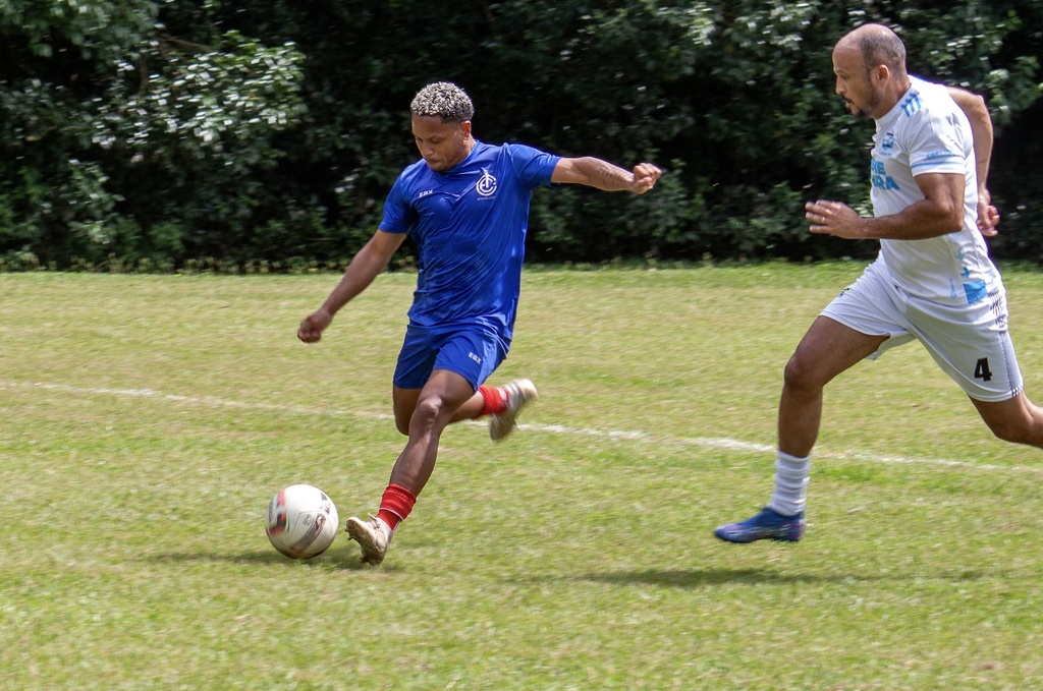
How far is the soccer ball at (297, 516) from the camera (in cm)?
1132.8
